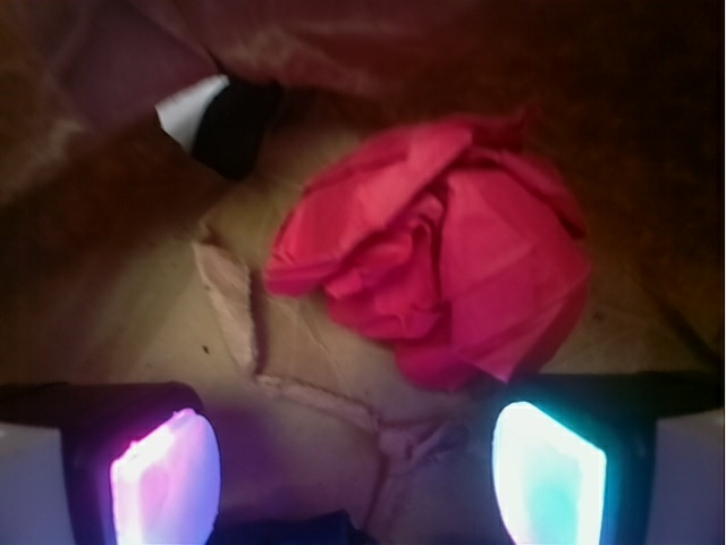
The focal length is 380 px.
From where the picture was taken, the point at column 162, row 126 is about 9.2 cm away.
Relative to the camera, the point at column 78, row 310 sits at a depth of 8.6 cm.
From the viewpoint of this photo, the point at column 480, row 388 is 8.5 cm away.
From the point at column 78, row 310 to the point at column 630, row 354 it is 13.7 cm.
